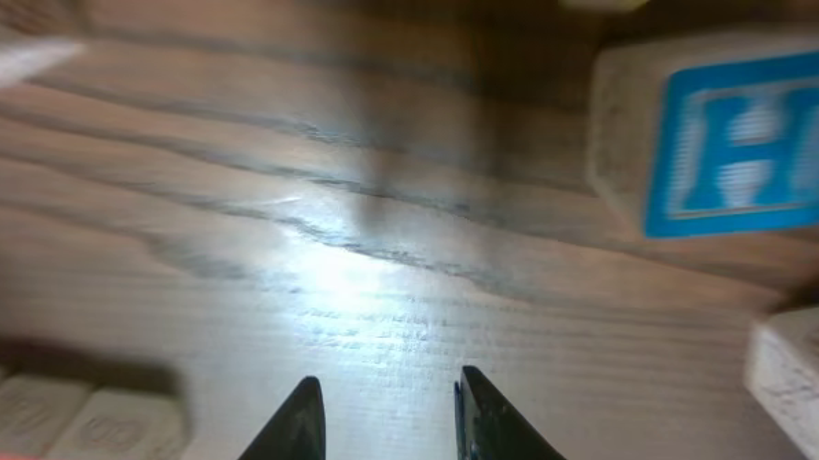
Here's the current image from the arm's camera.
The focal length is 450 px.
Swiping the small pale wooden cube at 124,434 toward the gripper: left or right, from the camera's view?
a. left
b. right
b
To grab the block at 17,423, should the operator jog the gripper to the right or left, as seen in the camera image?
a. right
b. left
b
